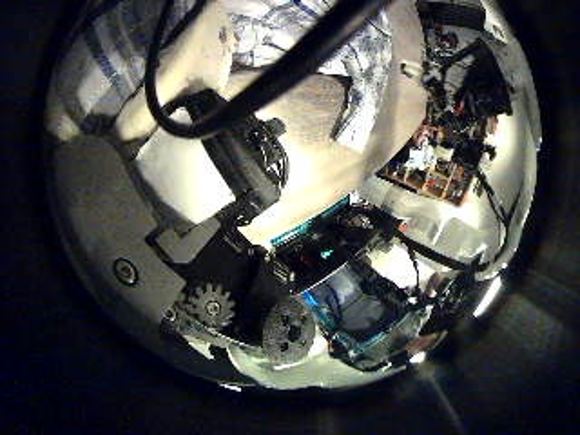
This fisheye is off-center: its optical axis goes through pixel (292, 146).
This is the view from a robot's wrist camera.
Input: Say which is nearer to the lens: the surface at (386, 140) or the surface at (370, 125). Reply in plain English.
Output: The surface at (370, 125) is in front.
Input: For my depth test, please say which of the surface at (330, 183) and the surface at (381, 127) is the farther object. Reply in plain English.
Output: Probably the surface at (381, 127).
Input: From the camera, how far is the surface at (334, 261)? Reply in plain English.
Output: I'd say 338 mm.
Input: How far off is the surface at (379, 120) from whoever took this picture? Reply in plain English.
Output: 292 mm from the camera.
